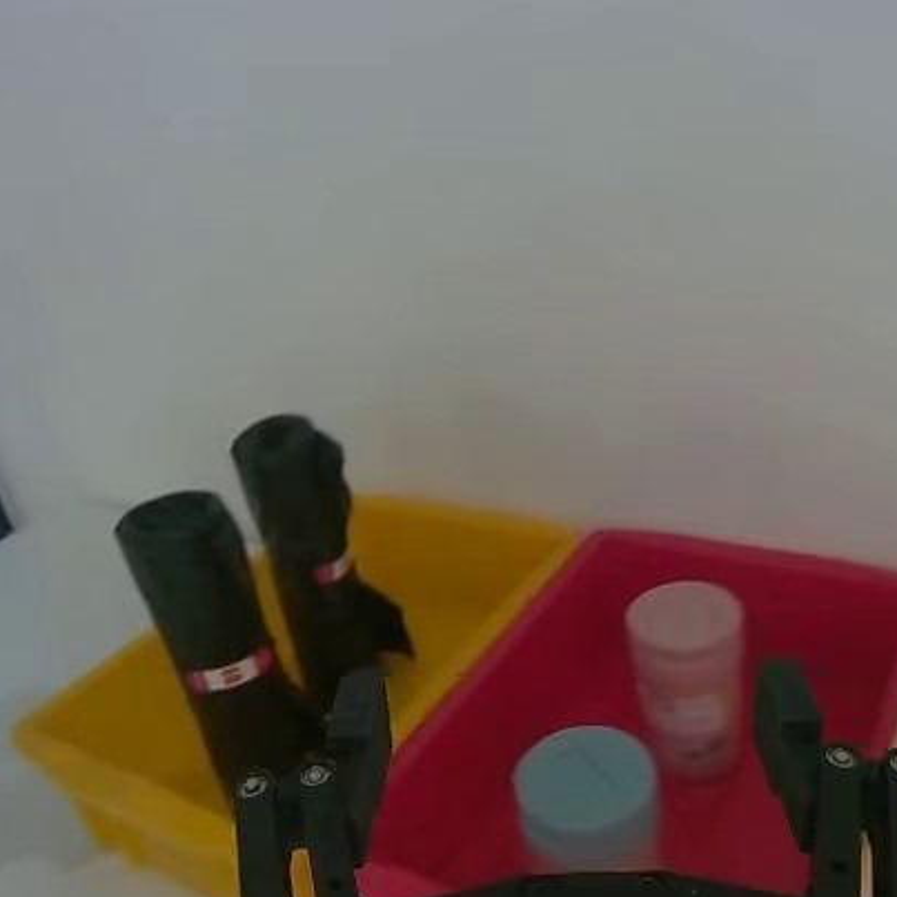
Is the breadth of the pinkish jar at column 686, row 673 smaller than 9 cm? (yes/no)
yes
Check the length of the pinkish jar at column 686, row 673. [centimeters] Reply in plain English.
Somewhere around 8.8 cm.
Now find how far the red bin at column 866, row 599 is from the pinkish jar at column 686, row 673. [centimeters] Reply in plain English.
That's roughly 10.7 cm.
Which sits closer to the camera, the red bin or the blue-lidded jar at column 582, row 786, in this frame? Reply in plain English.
The nearer one is the blue-lidded jar.
